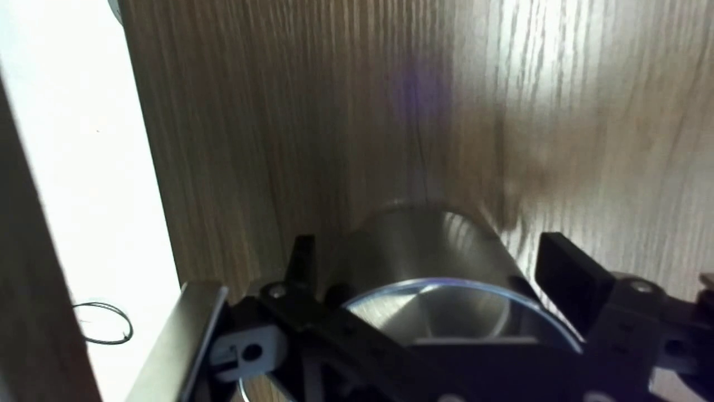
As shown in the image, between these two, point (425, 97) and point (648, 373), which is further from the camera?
point (425, 97)

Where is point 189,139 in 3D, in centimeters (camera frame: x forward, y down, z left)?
(17.8, -2.8, 7.3)

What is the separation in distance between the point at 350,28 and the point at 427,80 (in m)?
0.036

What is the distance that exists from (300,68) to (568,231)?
0.132m

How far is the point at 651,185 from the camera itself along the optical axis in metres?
0.167

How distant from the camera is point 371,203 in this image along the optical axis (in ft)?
0.591

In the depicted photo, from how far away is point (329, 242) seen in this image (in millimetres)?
187

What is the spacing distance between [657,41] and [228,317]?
175 mm

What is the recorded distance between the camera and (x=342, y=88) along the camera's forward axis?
0.545 ft

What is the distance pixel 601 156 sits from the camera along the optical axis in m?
0.165

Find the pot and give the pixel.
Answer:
[413, 259]

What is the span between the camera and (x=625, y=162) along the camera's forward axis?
16.5 cm

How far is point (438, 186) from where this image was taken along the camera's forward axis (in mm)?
175

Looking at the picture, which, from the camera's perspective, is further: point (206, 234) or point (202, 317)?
point (206, 234)

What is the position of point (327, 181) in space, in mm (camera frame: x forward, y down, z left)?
(179, -9, 13)

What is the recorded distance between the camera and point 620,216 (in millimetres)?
172

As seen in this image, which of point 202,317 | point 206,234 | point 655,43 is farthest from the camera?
point 206,234

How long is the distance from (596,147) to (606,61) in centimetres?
3.3
